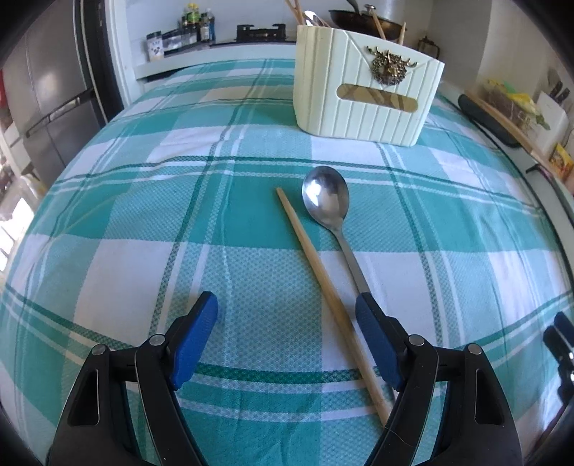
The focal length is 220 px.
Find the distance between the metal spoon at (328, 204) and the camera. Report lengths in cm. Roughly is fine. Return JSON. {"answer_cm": 15}
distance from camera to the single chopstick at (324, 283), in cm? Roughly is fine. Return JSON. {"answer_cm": 13}
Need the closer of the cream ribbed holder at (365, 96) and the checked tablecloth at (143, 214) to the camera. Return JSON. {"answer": "checked tablecloth"}
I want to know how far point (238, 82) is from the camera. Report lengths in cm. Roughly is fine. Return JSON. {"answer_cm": 35}
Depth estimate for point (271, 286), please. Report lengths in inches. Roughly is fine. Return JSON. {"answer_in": 5}
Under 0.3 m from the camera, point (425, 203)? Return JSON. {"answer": true}
